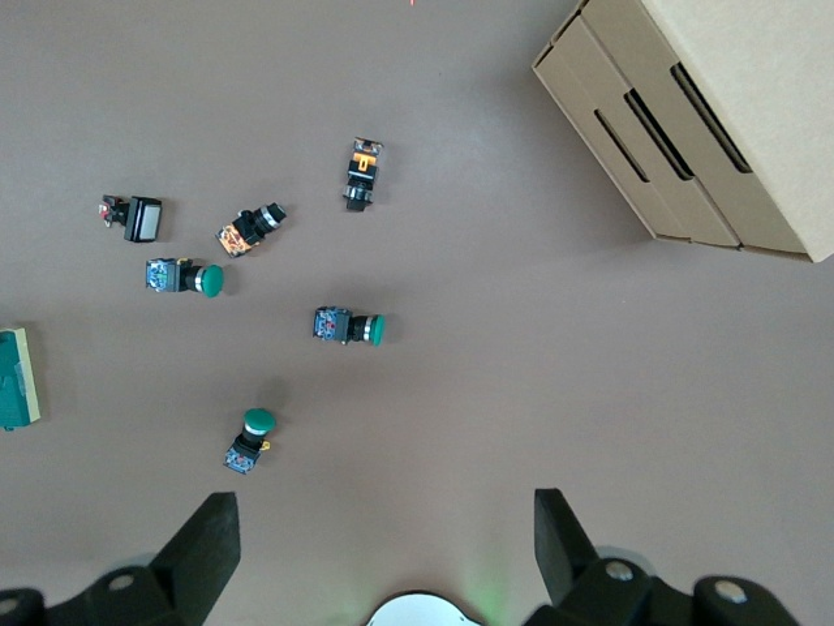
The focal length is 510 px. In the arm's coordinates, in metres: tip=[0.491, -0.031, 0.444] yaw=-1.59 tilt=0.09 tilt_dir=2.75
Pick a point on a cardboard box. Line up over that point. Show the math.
Cardboard box: pixel (699, 101)
Going straight down, the gripper lands at: (419, 289)
Offset right in the picture ≈ 0.190 m
Offset up in the picture ≈ 0.160 m
Picture right, in the arm's axes = (cos(yaw), sin(yaw)) = (cos(-1.59), sin(-1.59)) = (-0.019, -1.000)
Picture up, in the arm's axes = (-sin(yaw), cos(yaw)) = (1.000, -0.019)
Move = offset right * picture right + offset up * picture up = 0.190 * (-0.019, -1.000) + 0.160 * (1.000, -0.019) = (0.156, -0.193) m
New position = tip + move = (0.491, -0.031) + (0.156, -0.193) = (0.647, -0.224) m
Length of the move = sqrt(0.156^2 + (-0.193)^2) = 0.248 m
Lined up to begin with (within 0.02 m)? 0.248 >= 0.02, so no
